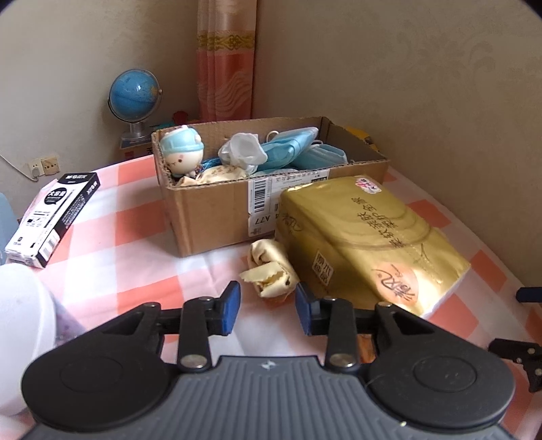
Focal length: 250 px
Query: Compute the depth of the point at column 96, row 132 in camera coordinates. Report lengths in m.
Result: 0.876 metres.
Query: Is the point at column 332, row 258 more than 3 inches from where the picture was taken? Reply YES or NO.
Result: YES.
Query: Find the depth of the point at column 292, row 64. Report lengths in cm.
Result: 54.7 centimetres.
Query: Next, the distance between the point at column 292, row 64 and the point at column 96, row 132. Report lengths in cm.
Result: 89.5 centimetres.
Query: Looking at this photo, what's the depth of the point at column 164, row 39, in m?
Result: 0.781 metres.
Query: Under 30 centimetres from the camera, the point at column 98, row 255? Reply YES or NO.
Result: YES.
